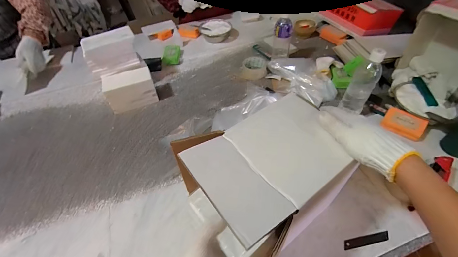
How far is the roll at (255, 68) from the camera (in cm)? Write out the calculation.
Edges: (241, 67), (266, 67)
Actual span ~ 9.8 cm
Span in pixels = 266 - 241 = 25 px
Focal length ~ 220 px
Distance from the camera = focal length * actual span / span in pixels = 220 * 9.8 / 25 = 86.2 cm
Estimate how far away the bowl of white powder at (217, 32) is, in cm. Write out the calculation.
Edges: (199, 28), (231, 28)
Actual span ~ 15.4 cm
Span in pixels = 231 - 199 = 32 px
Distance from the camera = focal length * actual span / span in pixels = 220 * 15.4 / 32 = 105.9 cm
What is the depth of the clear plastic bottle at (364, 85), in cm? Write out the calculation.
Edges: (381, 48), (347, 109)
Actual span ~ 19.8 cm
Span in pixels = sqrt((381 - 347)**2 + (109 - 48)**2) = 70 px
Distance from the camera = focal length * actual span / span in pixels = 220 * 19.8 / 70 = 62.2 cm
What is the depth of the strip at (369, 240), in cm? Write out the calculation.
Edges: (344, 245), (388, 235)
Actual span ~ 9.3 cm
Span in pixels = sqrt((388 - 344)**2 + (245 - 235)**2) = 45 px
Distance from the camera = focal length * actual span / span in pixels = 220 * 9.3 / 45 = 45.5 cm
